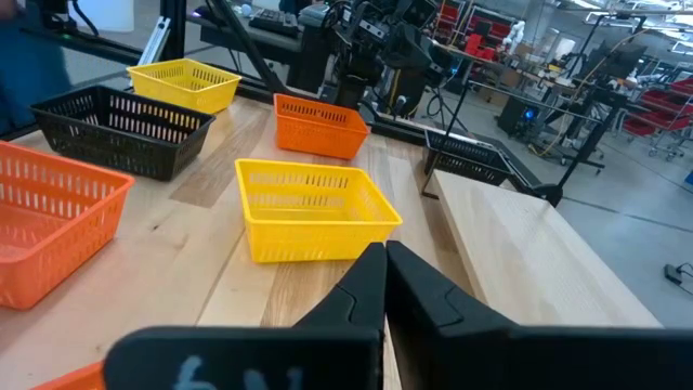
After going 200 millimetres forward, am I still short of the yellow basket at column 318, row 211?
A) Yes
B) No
A
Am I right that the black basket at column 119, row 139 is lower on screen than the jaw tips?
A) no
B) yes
A
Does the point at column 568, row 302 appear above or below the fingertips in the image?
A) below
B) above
A
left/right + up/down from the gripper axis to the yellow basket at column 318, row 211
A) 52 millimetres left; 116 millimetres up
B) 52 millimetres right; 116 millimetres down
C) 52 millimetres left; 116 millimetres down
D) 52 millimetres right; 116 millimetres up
C
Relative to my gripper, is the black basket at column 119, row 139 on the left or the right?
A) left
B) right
A
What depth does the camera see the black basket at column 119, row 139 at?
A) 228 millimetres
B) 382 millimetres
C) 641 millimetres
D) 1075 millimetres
B
